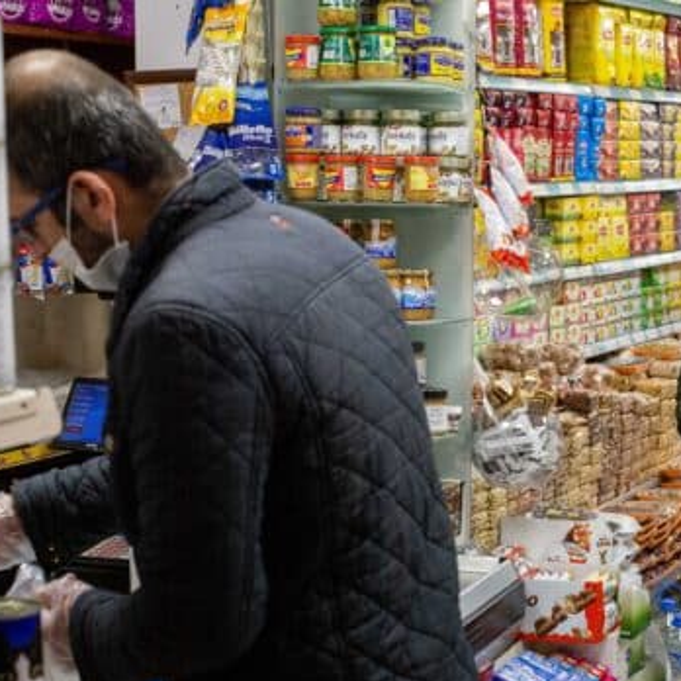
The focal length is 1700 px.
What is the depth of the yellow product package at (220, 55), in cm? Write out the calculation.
Edges: (227, 5), (208, 126)
Physical size: about 30.0 cm
Apparent size = sqrt((227 - 208)^2 + (126 - 5)^2) = 122 px
Distance = focal length * physical size / apparent size = 1700 * 30.0 / 122 = 418.0 cm
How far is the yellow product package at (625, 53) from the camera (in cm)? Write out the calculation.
Edges: (626, 10), (624, 86)
Physical size: about 29.4 cm
Apparent size = sqrt((626 - 624)^2 + (86 - 10)^2) = 76 px
Distance = focal length * physical size / apparent size = 1700 * 29.4 / 76 = 657.6 cm
